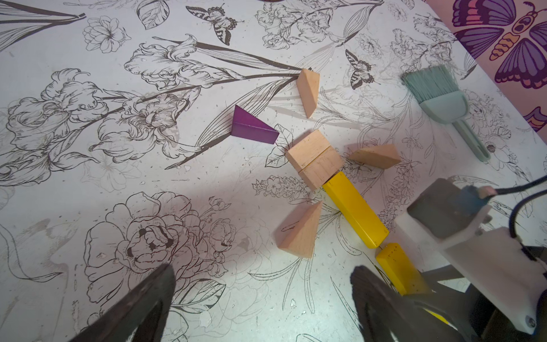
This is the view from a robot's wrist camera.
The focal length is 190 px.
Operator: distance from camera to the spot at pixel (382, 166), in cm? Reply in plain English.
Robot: The distance from the camera to the spot at pixel (382, 166) is 28.5 centimeters.
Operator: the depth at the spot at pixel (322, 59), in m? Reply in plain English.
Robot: The camera sees the spot at pixel (322, 59) at a depth of 0.347 meters.
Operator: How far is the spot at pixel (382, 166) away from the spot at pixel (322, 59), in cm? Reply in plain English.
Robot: The distance from the spot at pixel (382, 166) to the spot at pixel (322, 59) is 20.6 centimeters.
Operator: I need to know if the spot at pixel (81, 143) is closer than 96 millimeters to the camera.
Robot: no
